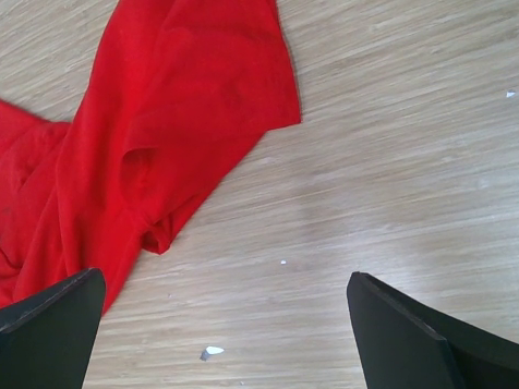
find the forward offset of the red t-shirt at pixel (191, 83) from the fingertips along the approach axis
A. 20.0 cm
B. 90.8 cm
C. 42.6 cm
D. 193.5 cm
A. 20.0 cm
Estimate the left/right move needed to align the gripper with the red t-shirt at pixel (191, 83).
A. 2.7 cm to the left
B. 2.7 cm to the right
A. 2.7 cm to the left
